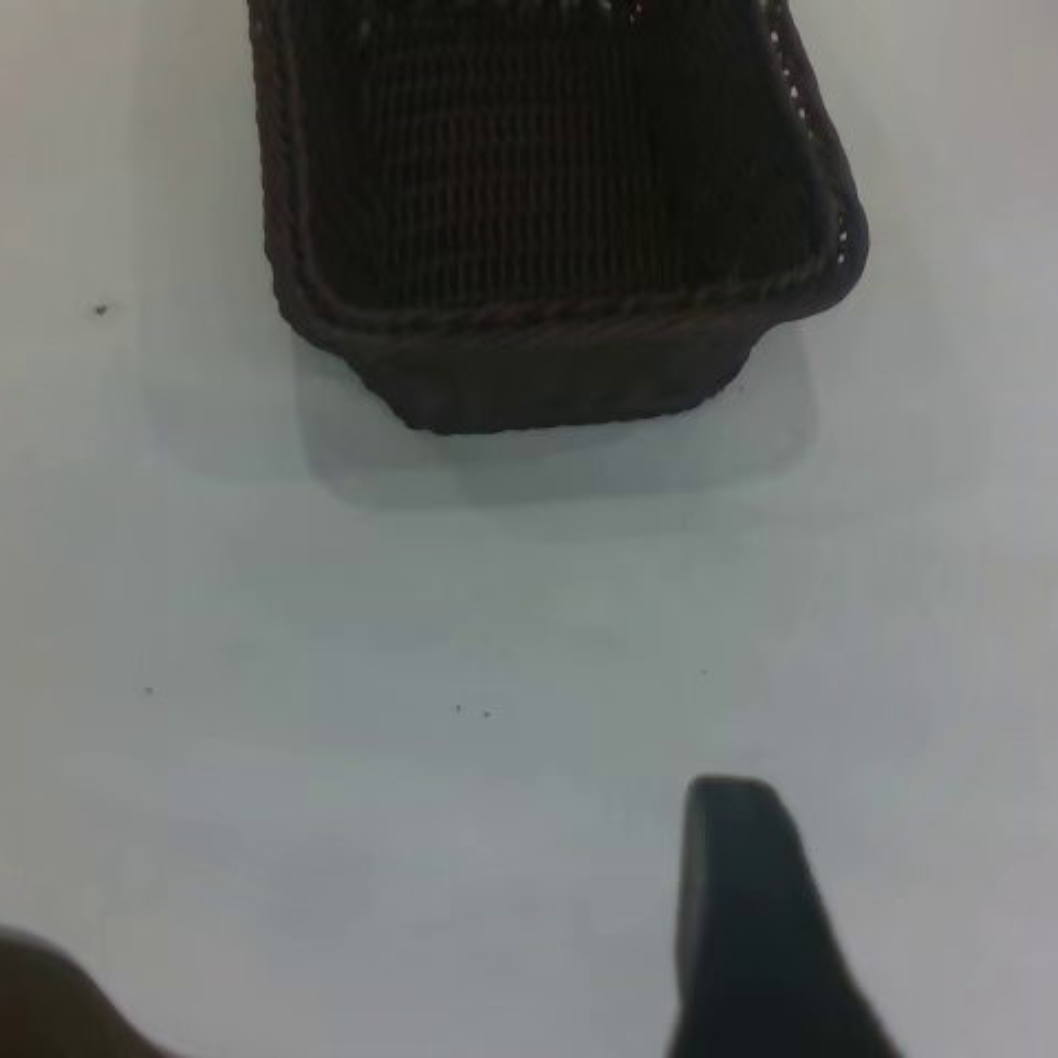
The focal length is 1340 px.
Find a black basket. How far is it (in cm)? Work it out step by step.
Location: (560, 364)
Endpoints: (263, 217), (865, 217)
Size in the image = 865 - 263 = 602 px
Physical size ≈ 19.6 cm
Depth = focal length · physical size / size in the image = 1340 · 19.6 / 602 = 43.6 cm
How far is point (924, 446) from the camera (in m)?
0.525
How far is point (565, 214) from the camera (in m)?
0.572
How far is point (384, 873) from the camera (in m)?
0.439
